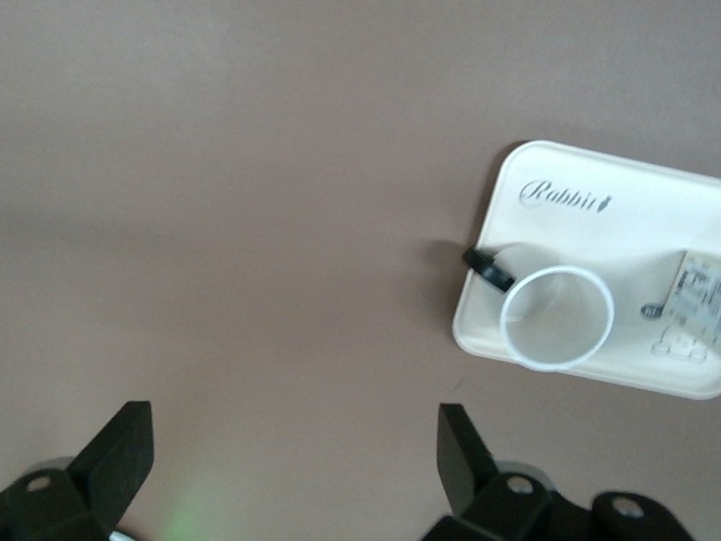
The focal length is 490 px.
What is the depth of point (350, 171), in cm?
46.5
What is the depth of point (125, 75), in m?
0.444
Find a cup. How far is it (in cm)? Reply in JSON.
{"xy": [555, 315], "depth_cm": 47.9}
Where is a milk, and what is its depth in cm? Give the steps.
Pixel: (699, 297)
Opposite edges: (691, 251), (691, 334)
Size in the image = 334 - 251 = 83 px
True size ≈ 8.1 cm
Distance = focal length × true size / size in the image = 490 × 8.1 / 83 = 47.8 cm
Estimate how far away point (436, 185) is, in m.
0.467
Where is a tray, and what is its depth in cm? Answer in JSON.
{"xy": [621, 196], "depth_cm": 46.3}
